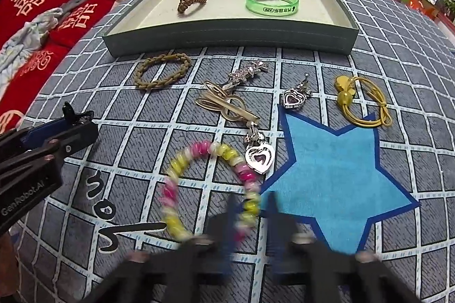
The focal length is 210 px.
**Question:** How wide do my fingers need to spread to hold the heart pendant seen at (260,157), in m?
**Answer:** Somewhere near 0.019 m.

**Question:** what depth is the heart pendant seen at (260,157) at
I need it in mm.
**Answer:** 142 mm, roughly.

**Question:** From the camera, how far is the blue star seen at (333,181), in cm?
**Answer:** About 13.4 cm from the camera.

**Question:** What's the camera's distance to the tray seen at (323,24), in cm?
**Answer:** Roughly 17.2 cm from the viewpoint.

